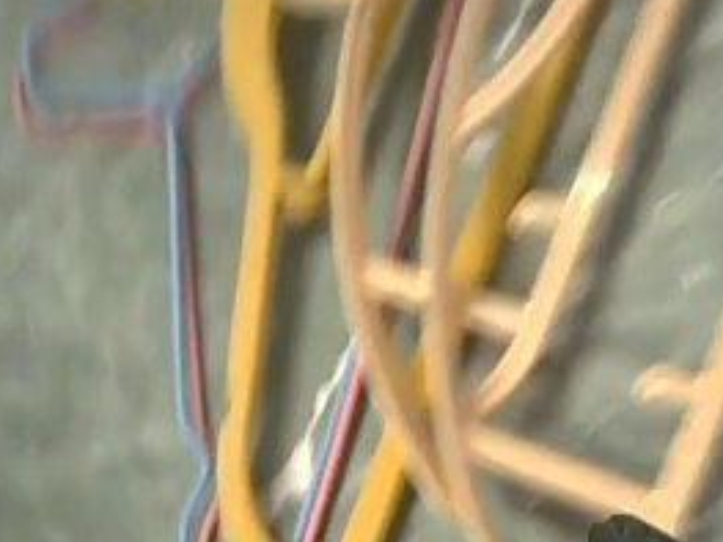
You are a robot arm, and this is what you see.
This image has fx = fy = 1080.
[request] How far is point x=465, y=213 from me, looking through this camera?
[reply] 36 cm
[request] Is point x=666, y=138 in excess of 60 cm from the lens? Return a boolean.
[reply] false
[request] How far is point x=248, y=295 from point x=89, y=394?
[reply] 10 cm
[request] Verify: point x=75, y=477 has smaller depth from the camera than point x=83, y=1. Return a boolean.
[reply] true
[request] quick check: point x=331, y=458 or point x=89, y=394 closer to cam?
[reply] point x=331, y=458
